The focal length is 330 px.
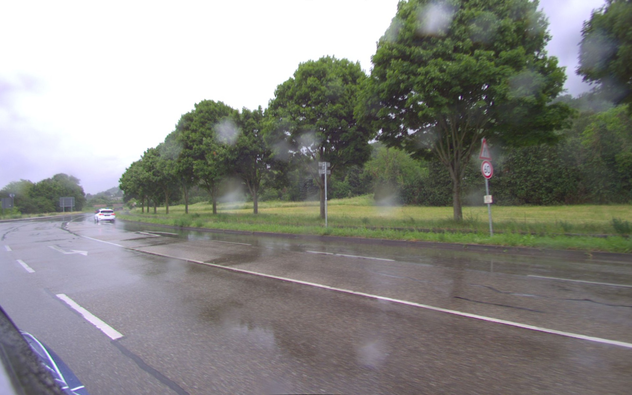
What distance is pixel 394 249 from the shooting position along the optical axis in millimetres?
12234

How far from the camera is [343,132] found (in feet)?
69.5

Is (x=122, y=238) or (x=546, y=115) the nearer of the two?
(x=546, y=115)

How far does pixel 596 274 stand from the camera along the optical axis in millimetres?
8461

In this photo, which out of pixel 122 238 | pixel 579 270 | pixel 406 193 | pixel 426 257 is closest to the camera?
pixel 579 270

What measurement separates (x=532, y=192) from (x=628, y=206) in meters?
9.05

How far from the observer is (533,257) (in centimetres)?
926

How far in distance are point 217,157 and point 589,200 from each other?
38840 millimetres

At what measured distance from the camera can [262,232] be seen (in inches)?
689

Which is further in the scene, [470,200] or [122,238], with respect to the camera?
[470,200]

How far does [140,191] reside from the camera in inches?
2497

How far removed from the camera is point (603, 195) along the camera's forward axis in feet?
112

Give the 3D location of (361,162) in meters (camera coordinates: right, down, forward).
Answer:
(3.21, -2.12, 20.84)

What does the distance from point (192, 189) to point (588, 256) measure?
4307cm

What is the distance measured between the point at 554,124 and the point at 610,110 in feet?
134

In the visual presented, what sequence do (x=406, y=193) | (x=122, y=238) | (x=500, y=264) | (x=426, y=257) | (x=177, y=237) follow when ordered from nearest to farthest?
(x=500, y=264) → (x=426, y=257) → (x=122, y=238) → (x=177, y=237) → (x=406, y=193)

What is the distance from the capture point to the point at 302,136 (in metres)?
19.5

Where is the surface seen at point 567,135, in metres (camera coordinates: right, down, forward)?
(11.21, -2.59, 14.33)

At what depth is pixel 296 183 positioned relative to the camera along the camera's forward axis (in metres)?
30.2

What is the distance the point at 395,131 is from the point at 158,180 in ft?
139

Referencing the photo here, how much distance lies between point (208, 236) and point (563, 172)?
39.2 m

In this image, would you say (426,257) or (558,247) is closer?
(558,247)

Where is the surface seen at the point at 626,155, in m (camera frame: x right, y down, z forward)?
(32.65, -4.15, 34.03)
